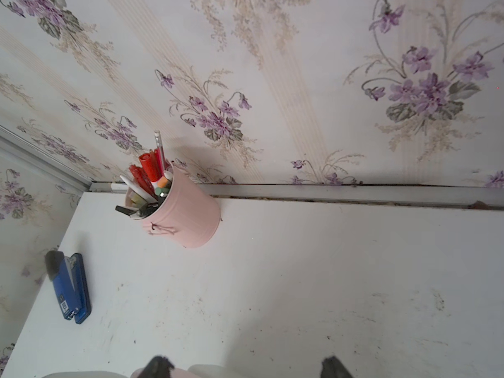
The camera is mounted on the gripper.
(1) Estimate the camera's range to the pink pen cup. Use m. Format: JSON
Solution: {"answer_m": 0.401}
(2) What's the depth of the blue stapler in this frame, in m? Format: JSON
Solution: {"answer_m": 0.531}
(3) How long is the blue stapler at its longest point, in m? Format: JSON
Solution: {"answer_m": 0.139}
